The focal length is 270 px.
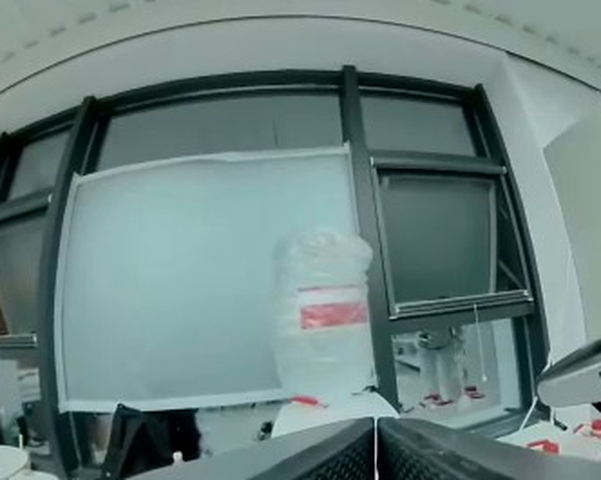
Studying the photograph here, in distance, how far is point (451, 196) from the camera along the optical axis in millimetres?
1437

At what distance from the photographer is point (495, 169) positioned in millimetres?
1400

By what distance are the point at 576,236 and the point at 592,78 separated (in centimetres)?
187.9

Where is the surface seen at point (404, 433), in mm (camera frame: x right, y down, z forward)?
(35, 71, 79)

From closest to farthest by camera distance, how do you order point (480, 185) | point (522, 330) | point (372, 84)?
point (522, 330) < point (480, 185) < point (372, 84)

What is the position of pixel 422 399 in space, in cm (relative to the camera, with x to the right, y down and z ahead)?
(59.9, 81.7, 114.2)

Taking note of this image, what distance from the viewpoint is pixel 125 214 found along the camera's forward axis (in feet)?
5.245

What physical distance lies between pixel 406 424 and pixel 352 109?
1780 millimetres

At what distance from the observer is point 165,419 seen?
3.935 ft

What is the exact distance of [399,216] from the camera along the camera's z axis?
56.24 inches

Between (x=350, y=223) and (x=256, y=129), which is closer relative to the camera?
(x=350, y=223)

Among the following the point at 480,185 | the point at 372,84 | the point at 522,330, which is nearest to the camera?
the point at 522,330

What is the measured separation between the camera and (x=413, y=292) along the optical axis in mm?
1282

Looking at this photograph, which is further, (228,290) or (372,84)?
(372,84)

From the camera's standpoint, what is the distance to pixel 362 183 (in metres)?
1.450

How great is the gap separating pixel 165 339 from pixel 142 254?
19.17 inches

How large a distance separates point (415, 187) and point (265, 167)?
34.23 inches

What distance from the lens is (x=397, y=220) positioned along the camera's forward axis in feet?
4.667

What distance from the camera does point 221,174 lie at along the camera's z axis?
1637 mm

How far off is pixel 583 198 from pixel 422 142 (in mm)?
982

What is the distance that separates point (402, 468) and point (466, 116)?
84.07 inches

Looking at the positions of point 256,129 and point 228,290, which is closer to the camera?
point 228,290

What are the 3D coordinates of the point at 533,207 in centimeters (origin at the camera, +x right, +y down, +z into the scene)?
(123.6, -23.3, 115.4)
